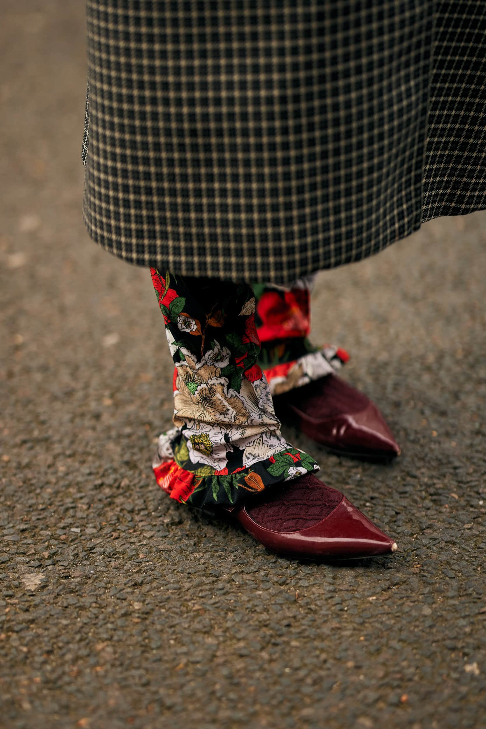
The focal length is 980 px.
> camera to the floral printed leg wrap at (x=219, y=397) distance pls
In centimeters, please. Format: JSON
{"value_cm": 101}
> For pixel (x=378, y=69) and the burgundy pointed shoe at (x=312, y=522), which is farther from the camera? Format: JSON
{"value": "burgundy pointed shoe at (x=312, y=522)"}
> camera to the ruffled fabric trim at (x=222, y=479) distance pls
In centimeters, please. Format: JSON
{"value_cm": 104}
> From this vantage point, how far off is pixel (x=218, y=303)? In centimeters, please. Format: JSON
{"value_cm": 98}
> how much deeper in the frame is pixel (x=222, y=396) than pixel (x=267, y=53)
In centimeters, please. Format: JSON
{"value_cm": 20}
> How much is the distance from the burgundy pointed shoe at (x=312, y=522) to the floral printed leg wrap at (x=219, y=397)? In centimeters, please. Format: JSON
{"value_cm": 16}
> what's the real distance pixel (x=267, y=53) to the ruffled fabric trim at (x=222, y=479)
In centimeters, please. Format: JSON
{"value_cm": 44}
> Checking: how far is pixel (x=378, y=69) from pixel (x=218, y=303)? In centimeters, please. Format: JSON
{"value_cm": 27}
